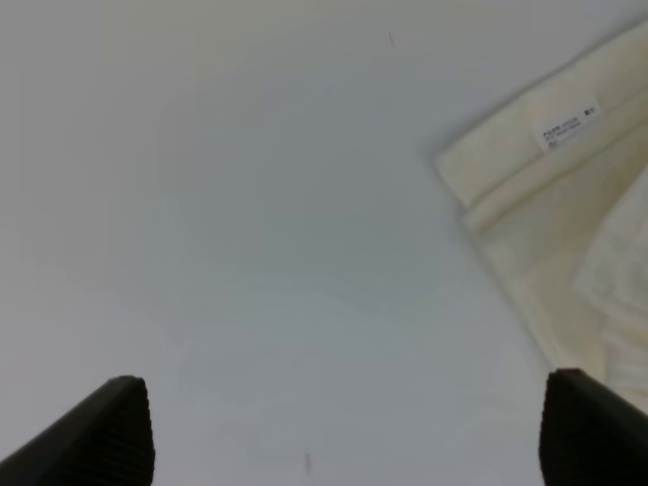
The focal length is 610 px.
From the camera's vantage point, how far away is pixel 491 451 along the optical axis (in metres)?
0.279

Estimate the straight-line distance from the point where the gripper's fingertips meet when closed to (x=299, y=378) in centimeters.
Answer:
15.8

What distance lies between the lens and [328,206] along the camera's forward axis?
0.264m

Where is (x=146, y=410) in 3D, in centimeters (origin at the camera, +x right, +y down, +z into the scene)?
(-3.6, 3.1, 12.0)

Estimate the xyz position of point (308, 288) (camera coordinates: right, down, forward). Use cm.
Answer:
(-1.0, 1.8, 27.2)

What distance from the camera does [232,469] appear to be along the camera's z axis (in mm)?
285

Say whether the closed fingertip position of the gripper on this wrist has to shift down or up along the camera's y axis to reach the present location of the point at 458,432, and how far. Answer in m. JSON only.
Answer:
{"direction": "down", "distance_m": 0.054}

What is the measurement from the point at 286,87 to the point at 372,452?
167 mm

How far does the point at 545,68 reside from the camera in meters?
0.255

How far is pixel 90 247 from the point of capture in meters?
0.270

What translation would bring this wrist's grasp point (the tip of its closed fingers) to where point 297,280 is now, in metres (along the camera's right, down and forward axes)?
(-0.018, -0.015, 0.147)

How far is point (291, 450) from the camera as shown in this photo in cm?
28.3

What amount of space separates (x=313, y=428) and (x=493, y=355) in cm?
8.8

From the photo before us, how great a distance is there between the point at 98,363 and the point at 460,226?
17.3 cm

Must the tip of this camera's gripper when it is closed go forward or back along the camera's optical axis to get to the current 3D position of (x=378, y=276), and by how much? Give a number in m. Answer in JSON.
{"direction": "forward", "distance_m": 0.146}

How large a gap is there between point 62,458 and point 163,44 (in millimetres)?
205

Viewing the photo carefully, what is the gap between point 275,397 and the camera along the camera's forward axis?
0.916ft

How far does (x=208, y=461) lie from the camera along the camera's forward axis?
11.21 inches

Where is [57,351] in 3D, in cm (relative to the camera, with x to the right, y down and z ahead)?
(-12.2, 4.7, 27.8)

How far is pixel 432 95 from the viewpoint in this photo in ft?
0.841

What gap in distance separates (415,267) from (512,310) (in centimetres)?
4.7

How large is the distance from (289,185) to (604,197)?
0.134 meters
